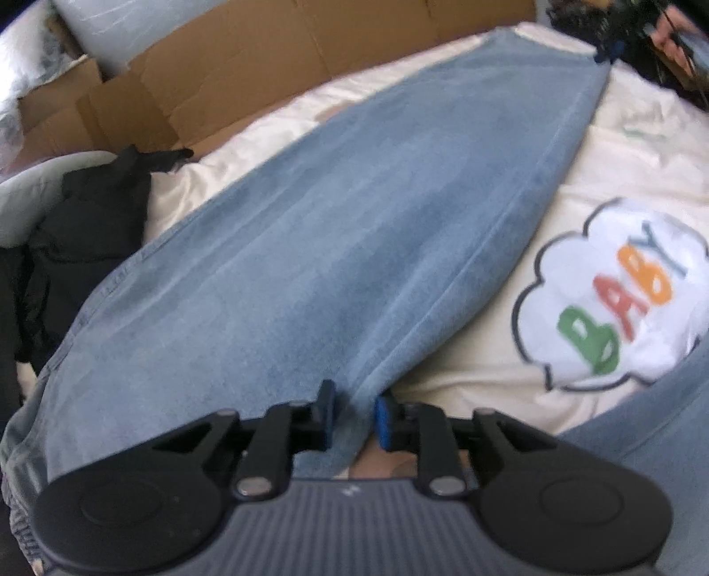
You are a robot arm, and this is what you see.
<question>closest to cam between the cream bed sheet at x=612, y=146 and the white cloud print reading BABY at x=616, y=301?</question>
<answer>The white cloud print reading BABY is closer to the camera.</answer>
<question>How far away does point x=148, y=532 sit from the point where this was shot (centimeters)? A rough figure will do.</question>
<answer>About 4 cm.</answer>
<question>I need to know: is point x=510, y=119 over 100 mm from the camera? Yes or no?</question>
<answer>Yes</answer>
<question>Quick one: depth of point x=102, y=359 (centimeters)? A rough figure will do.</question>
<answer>Somewhere near 21 cm.</answer>
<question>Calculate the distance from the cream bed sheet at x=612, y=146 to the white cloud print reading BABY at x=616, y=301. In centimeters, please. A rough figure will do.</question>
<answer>That's roughly 17 cm.</answer>
